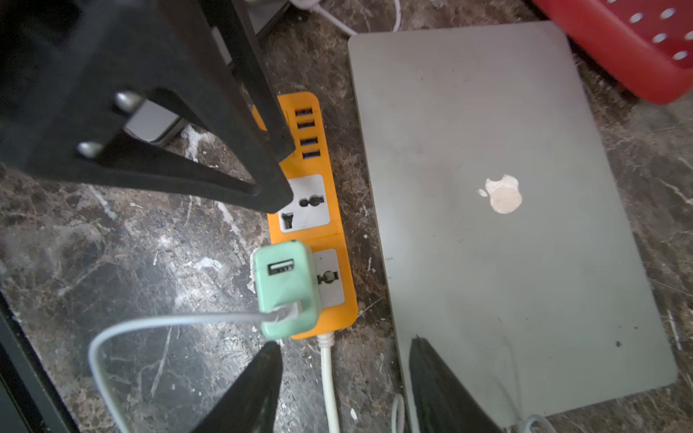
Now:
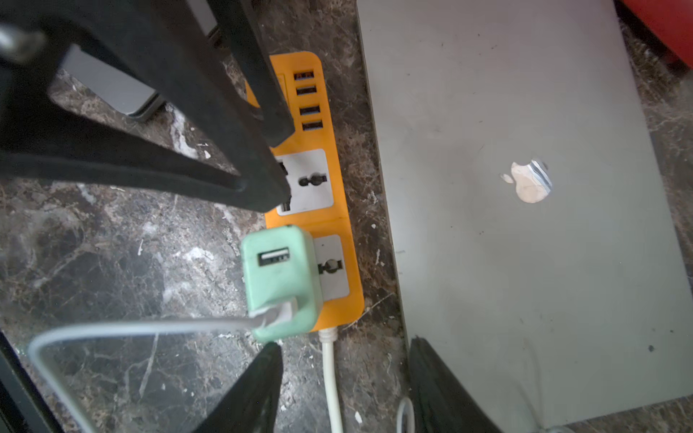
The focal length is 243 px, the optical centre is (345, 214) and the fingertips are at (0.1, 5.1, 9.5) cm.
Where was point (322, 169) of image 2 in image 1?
[320, 191]
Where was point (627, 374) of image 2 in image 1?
[598, 368]
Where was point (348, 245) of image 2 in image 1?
[343, 258]
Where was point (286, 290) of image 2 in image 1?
[292, 295]
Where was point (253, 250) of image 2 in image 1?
[264, 262]
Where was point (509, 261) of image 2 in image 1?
[487, 265]
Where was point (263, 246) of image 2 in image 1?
[271, 258]
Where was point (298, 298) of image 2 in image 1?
[302, 302]
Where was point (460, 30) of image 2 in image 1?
[437, 67]
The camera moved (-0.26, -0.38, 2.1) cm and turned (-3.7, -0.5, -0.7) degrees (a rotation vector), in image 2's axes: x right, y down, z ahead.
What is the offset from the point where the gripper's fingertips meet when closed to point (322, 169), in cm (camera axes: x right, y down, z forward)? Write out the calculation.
Match in image 1: (320, 191)
Lens distortion: small
Corrected for the turn = (320, 191) rotated by (3.7, 0.5, 0.7) degrees = (322, 175)
Disparity in y = 175 - 169 = 6 px, too small to triangulate
Depth: about 14.7 cm
Right of the camera = (x - centre x) * depth / focal length = (322 - 345) * 14.7 / 243 = -1.4 cm
Down from the camera = (y - centre y) * depth / focal length = (169 - 214) * 14.7 / 243 = -2.7 cm
Offset = (right, down, depth) - fingertips = (-1.4, -2.7, 14.7) - (0.1, 5.1, 9.5) = (-1.5, -7.8, 5.2) cm
Between the fingers? no
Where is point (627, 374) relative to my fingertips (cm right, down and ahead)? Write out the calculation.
Match in image 1: (598, 368)
Lens distortion: small
Corrected for the turn = (598, 368) rotated by (3.7, 0.5, 0.7) degrees = (591, 351)
Disparity in x = 591 - 627 = -36 px
Pixels from centre = 591 - 345 = 246 px
Depth = (focal length * move right - pixels from centre * move ahead) / disparity = (243 * (-0.26) - 246 * 2.1) / (-36) = (-63.18 - 516.6) / (-36) = -579.78 / (-36) = 16.1 cm
Right of the camera: about 18.8 cm
Down from the camera: about 9.9 cm
Offset = (right, down, depth) - fingertips = (18.8, 9.9, 16.1) - (0.1, 5.1, 9.5) = (18.7, 4.8, 6.6) cm
Between the fingers? no
